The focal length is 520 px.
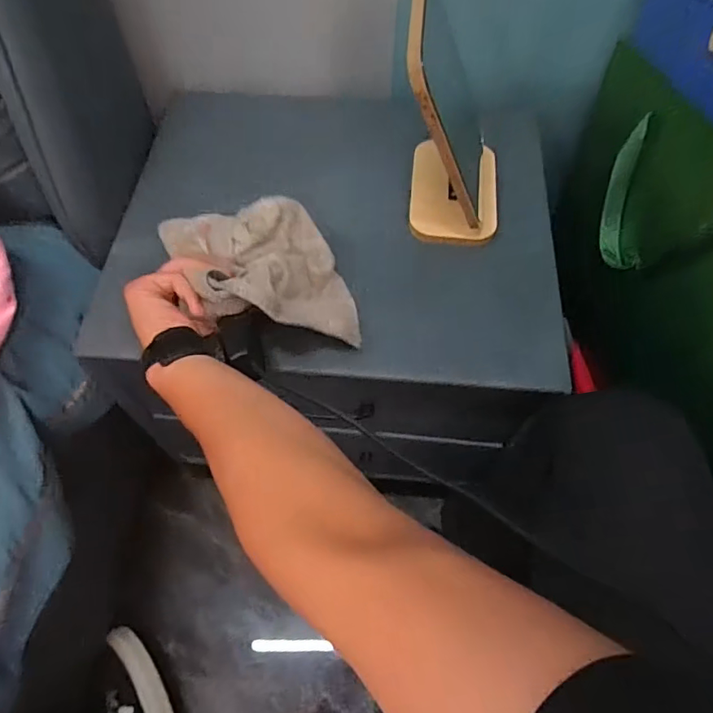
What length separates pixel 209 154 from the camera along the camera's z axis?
0.61 m

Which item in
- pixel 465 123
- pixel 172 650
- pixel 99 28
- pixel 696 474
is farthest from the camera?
pixel 172 650

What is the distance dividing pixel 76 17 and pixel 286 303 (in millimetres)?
303

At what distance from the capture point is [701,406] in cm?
54.2

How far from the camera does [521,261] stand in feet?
1.87

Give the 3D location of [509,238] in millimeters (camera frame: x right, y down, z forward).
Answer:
(172, -133, 590)

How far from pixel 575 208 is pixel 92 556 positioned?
81.8 cm

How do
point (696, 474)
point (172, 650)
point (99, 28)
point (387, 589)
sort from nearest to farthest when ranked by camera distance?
1. point (387, 589)
2. point (696, 474)
3. point (99, 28)
4. point (172, 650)

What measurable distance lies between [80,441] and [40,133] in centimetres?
45.0

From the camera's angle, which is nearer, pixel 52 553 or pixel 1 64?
pixel 1 64

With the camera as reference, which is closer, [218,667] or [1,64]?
[1,64]

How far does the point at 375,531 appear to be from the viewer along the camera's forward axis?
0.803 ft

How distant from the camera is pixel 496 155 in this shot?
61.1cm

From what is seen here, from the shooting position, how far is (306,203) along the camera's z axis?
2.072ft

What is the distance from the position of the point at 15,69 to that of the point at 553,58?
548 mm

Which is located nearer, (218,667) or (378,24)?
(378,24)

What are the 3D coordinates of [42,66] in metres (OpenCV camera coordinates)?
(-0.264, -0.244, 0.440)

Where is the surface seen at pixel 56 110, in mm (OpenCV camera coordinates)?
(-266, -218, 464)

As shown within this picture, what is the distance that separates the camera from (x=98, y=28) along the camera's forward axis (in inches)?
19.54

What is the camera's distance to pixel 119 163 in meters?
0.57

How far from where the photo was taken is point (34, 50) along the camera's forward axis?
1.415 feet

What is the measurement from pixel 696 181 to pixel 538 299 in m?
0.17

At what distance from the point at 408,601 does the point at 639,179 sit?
1.680ft
